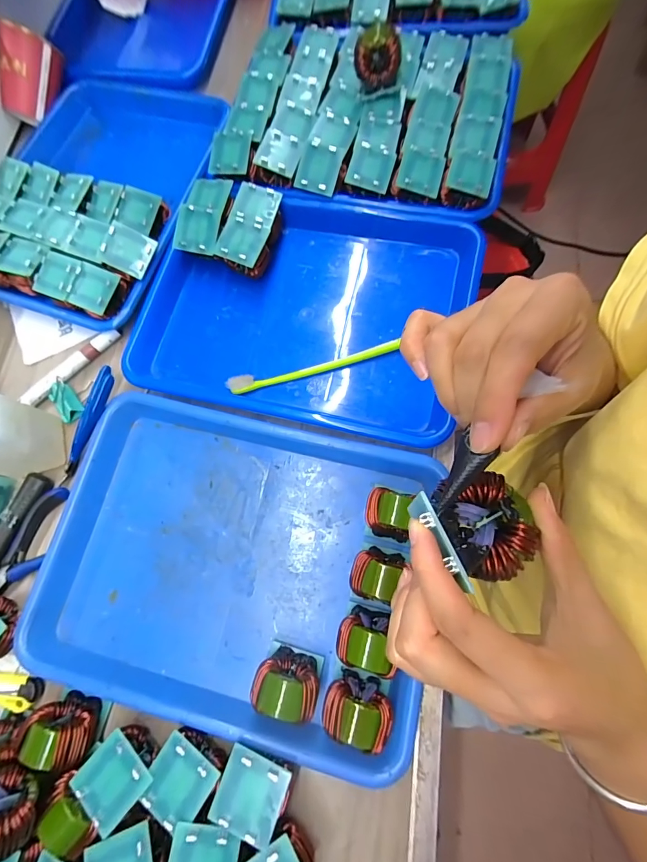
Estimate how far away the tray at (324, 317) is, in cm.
40.0
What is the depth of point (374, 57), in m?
0.390
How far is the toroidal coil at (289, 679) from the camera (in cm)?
29.5
